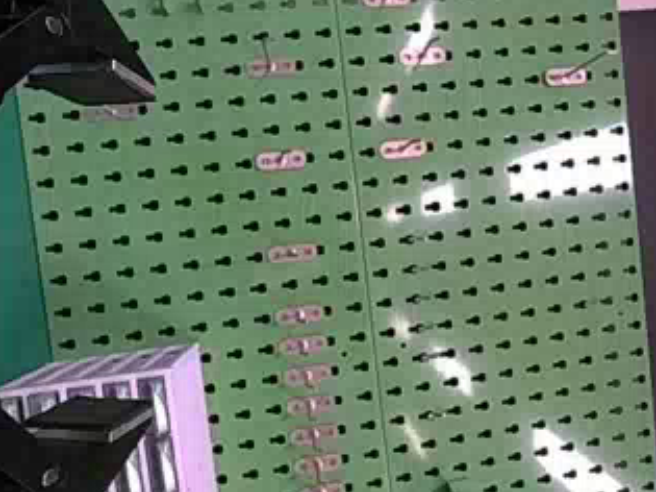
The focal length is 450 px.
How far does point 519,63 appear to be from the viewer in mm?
745

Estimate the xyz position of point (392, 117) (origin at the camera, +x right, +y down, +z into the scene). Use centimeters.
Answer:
(10.9, -21.4, 74.5)

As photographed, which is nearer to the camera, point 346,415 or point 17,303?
point 17,303

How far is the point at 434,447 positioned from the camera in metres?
0.753

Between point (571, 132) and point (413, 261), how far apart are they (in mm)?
360

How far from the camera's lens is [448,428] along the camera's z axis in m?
0.751

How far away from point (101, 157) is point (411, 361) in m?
0.592

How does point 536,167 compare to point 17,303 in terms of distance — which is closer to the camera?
point 17,303

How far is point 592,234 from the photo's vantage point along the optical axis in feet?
2.482

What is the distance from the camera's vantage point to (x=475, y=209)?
2.451ft

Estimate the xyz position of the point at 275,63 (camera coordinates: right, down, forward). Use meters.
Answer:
(-0.082, -0.292, 0.729)

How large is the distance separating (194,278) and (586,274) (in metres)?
0.666

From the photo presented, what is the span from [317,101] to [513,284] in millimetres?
451

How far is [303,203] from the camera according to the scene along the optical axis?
73.5 centimetres

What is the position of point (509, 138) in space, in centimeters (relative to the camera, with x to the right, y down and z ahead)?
(31.5, -18.6, 75.7)

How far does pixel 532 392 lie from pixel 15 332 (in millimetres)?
805

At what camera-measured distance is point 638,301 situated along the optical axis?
76.7 centimetres

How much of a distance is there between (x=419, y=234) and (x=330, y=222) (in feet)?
0.495

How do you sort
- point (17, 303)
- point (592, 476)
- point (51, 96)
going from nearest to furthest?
1. point (17, 303)
2. point (51, 96)
3. point (592, 476)

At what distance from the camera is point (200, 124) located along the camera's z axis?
0.726m

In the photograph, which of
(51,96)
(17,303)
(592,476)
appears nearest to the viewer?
(17,303)

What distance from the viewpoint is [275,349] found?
736 mm
